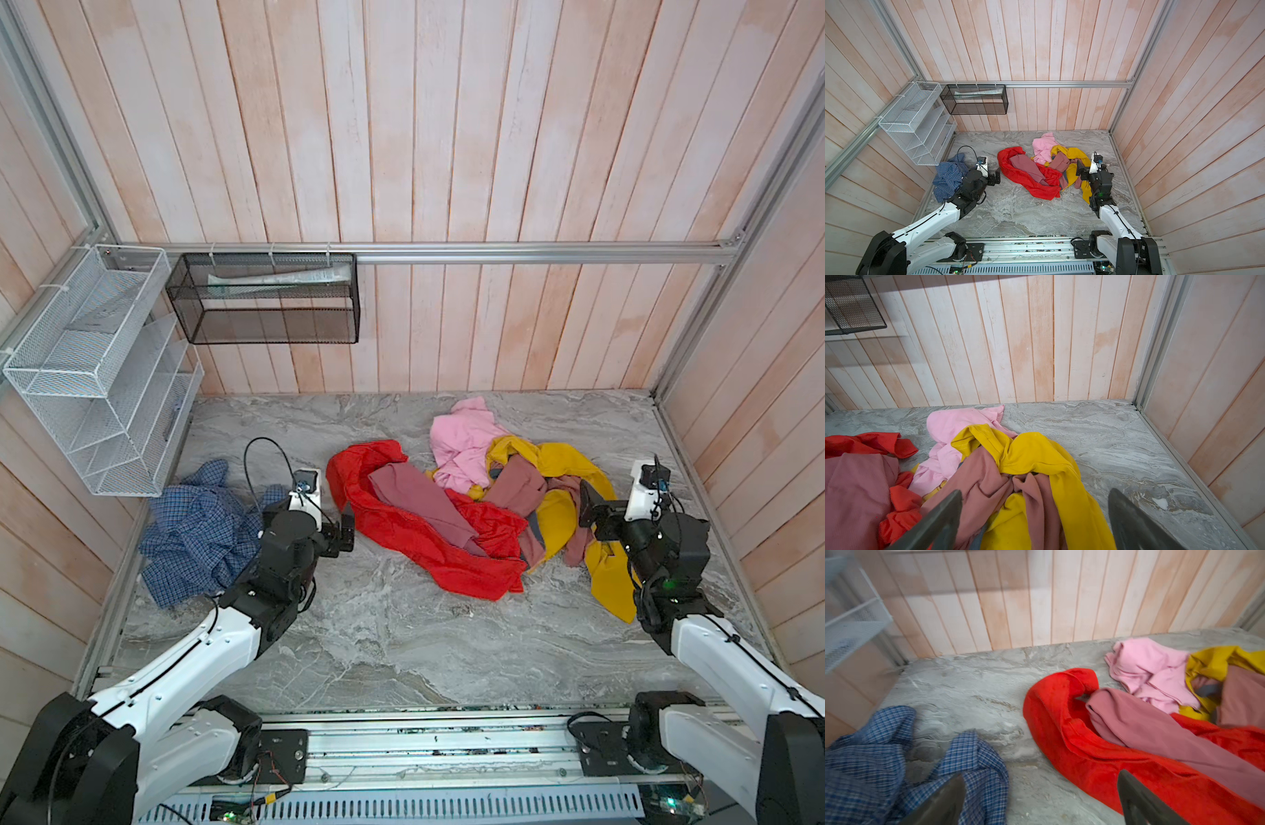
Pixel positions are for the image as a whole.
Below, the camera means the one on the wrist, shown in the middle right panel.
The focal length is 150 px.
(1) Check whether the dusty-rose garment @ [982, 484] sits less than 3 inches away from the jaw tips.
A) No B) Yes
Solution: A)
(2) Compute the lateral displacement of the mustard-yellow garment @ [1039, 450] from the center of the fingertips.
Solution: 0.4 inches right
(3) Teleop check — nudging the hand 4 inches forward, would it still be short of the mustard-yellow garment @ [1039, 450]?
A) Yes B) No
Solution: A)
